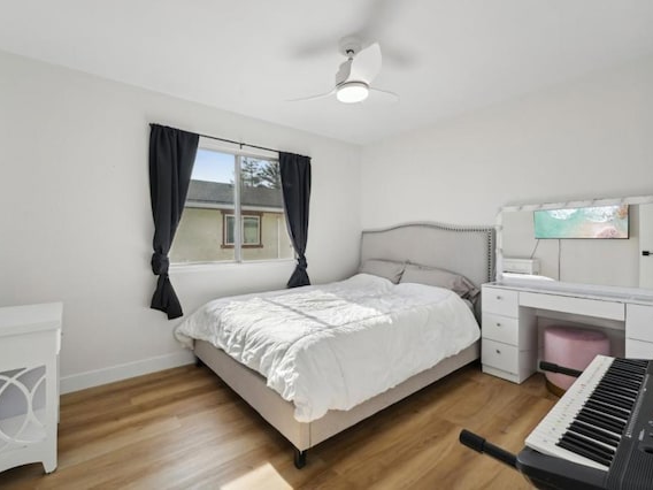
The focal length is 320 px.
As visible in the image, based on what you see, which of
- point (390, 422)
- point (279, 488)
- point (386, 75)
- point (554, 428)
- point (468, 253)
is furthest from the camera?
point (468, 253)

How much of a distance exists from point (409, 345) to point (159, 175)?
2.55 m

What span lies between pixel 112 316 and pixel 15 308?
792 millimetres

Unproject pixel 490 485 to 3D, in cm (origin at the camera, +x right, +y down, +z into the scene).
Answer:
(81, 119, 160)

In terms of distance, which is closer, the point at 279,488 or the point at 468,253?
the point at 279,488

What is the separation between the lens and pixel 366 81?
2270mm

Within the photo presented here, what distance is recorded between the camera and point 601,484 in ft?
1.90

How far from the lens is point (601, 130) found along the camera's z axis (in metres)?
2.59

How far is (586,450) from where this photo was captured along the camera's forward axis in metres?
0.68

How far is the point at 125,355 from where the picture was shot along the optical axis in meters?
2.80

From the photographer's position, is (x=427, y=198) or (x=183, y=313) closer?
(x=183, y=313)

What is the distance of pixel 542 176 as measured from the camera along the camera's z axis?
2.91 metres

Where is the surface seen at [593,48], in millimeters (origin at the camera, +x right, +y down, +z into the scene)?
(1895, -1389, 2293)

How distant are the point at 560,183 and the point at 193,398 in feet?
11.5

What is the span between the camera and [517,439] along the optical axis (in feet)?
6.41

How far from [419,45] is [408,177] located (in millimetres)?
1869

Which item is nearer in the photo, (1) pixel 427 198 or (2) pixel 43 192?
(2) pixel 43 192

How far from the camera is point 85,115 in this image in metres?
2.61

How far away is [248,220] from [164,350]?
61.1 inches

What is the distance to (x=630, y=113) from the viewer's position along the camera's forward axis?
2.47m

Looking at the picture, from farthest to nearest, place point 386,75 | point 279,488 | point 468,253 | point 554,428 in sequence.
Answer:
point 468,253 → point 386,75 → point 279,488 → point 554,428

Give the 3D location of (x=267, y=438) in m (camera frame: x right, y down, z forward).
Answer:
(-0.36, 1.19, 1.99)

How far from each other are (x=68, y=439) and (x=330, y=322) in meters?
1.74
